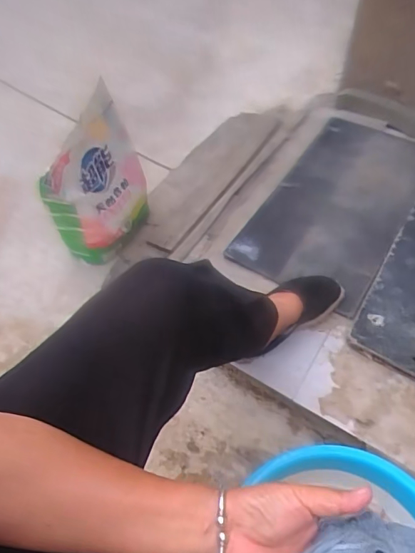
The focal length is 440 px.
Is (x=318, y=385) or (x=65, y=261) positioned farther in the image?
(x=65, y=261)

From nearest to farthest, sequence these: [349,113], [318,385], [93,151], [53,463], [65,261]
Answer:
[53,463] → [318,385] → [93,151] → [65,261] → [349,113]

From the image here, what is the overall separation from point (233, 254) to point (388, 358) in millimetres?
349

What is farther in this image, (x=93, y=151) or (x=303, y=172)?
(x=303, y=172)

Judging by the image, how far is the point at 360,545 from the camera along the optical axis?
321 millimetres

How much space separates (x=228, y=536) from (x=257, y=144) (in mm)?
988

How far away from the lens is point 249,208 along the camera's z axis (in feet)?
3.228

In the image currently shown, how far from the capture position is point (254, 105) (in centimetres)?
123.7

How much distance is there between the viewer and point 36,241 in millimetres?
1027

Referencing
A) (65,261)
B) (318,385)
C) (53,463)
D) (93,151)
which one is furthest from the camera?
(65,261)

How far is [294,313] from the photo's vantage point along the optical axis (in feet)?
2.448

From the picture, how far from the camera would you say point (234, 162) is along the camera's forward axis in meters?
1.149

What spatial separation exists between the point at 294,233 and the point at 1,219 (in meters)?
0.696

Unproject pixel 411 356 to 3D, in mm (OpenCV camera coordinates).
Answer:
(347, 136, 750)

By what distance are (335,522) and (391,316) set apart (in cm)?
51.3

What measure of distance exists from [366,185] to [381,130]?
0.695 ft

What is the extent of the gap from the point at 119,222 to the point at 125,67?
0.746m

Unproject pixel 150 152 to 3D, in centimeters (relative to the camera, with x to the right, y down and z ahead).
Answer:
(-15.6, -34.3, 121.9)

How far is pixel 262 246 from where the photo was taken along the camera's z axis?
90.3 centimetres

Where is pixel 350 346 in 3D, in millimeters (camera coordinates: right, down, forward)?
(252, 124, 777)

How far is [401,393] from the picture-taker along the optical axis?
28.83 inches

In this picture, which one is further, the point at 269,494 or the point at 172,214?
the point at 172,214

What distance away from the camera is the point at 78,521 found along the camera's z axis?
33.5cm
